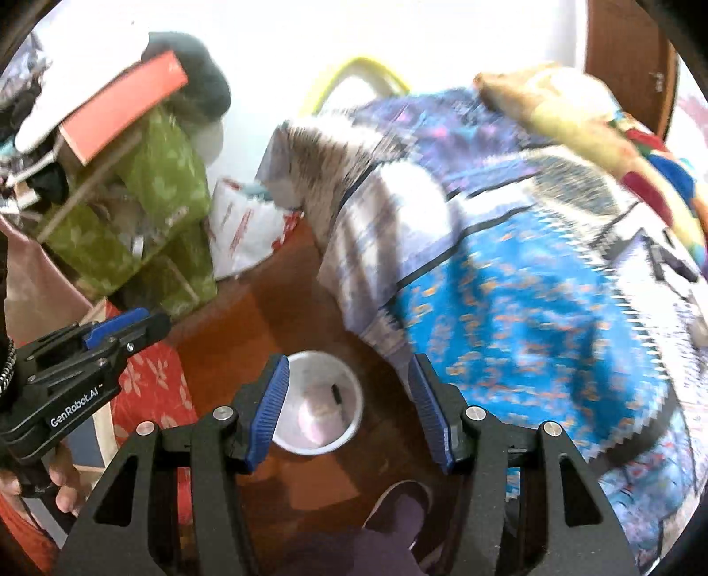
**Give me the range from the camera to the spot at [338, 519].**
45.7 cm.

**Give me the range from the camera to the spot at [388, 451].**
53.4 cm.

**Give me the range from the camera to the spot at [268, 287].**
83.7 cm.

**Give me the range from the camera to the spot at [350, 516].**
45.8 cm.

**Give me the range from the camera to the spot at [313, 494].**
49.8 cm.

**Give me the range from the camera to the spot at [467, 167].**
28.0 cm.

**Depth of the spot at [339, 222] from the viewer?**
29.5 cm.

